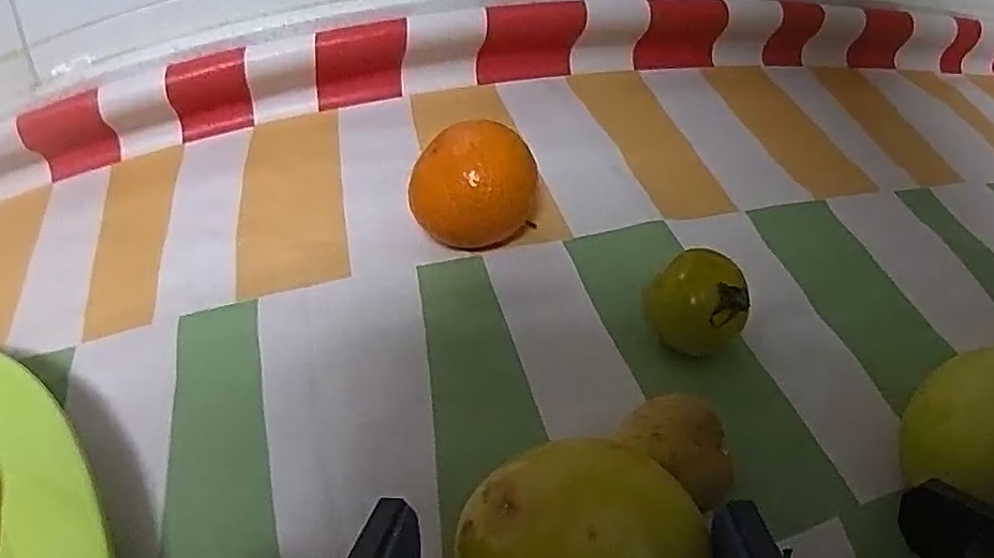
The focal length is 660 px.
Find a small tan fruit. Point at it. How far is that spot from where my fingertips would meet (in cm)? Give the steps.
Where the fingertips would meet: pixel (562, 517), depth ~ 13.1 cm
Small tan fruit: pixel (676, 427), depth ~ 14.1 cm
Forward = object depth - fingertip depth = 14.1 - 13.1 = 1.0 cm
Right of the fingertips ~ 2.5 cm
Down from the fingertips ~ -1.7 cm
Distance = sqrt(forward**2 + right**2 + down**2) = sqrt(1.0**2 + 2.5**2 + (-1.7)**2) = 3.2 cm
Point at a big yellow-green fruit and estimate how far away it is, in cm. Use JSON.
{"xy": [580, 547], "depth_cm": 10.0}
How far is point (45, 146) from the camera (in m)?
0.210
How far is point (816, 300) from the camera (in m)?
0.203
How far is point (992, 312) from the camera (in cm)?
20.7
